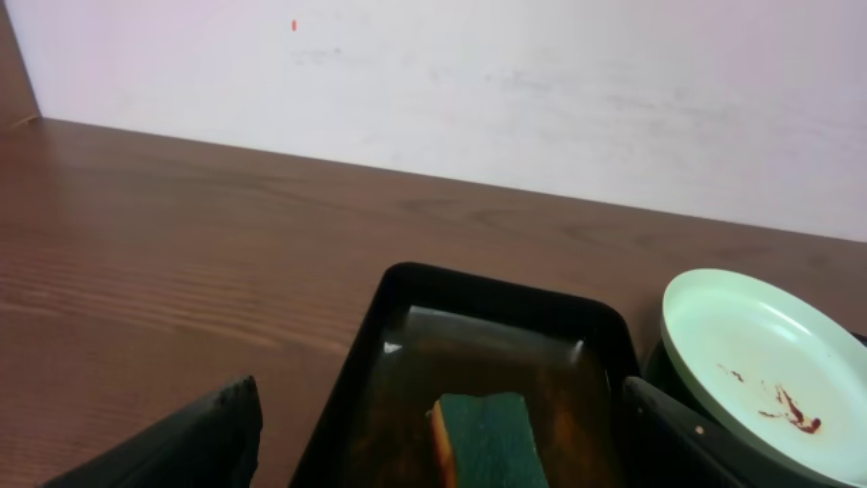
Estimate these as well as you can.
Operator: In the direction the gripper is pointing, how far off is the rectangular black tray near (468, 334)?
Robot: Along the tool axis, the rectangular black tray near (468, 334) sits beyond the tool tip by 21.5 centimeters.
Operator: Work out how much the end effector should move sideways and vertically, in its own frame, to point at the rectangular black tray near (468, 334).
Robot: The alignment correction needed for the rectangular black tray near (468, 334) in the gripper frame is 2.5 centimeters right and 14.8 centimeters down.
